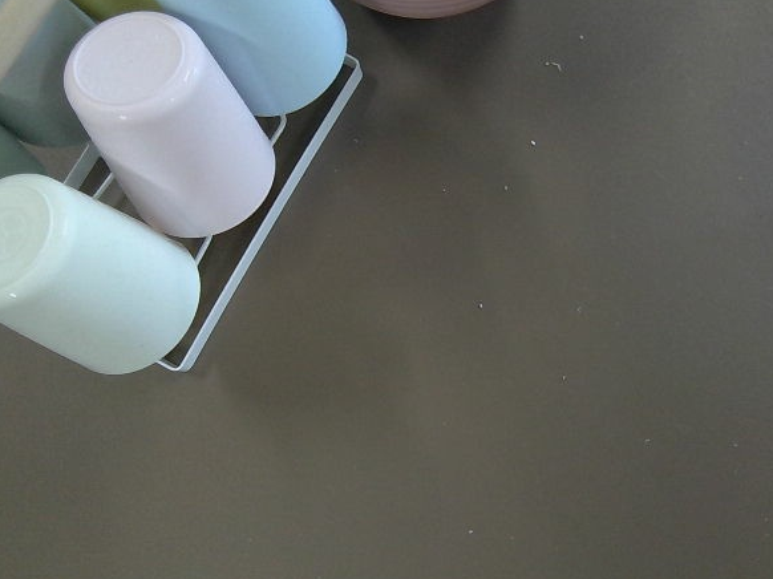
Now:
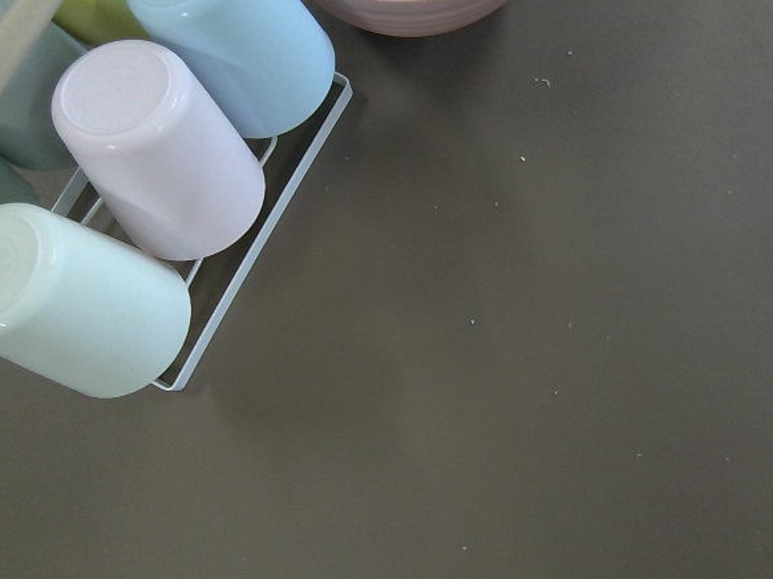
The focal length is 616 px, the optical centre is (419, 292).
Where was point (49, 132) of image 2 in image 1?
[60, 104]
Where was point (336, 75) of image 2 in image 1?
[347, 56]
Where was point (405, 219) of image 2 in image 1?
[414, 202]
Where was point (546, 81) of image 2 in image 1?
[557, 65]
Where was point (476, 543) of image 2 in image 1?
[480, 526]
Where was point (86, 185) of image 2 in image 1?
[97, 160]
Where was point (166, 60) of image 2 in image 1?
[179, 32]
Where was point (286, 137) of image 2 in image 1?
[296, 116]
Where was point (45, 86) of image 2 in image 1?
[56, 60]
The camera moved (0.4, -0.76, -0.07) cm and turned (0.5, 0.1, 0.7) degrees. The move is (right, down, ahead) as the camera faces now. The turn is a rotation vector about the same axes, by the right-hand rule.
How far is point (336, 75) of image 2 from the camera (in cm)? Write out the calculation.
In image 1: (347, 56)
Lens distortion: small
Without the rotation = (347, 56) rotated by (-0.5, -0.1, -0.7) degrees = (343, 63)
Shift in y = 63 - 75 = -12 px
Pixels from centre = 63 - 292 = -229 px
Depth = (focal length * move down - pixels from centre * move ahead) / shift = (616 * (-0.76) - (-229) * (-0.07)) / (-12) = (-468.16 - 16.03) / (-12) = -484.19 / (-12) = 40.3 cm
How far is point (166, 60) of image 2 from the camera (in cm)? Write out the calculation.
In image 1: (179, 32)
Lens distortion: small
Without the rotation = (179, 32) rotated by (-0.5, -0.1, -0.7) degrees = (176, 41)
Shift in y = 41 - 60 = -19 px
Pixels from centre = 41 - 292 = -251 px
Depth = (focal length * move down - pixels from centre * move ahead) / shift = (616 * (-0.76) - (-251) * (-0.07)) / (-19) = (-468.16 - 17.57) / (-19) = -485.73 / (-19) = 25.6 cm
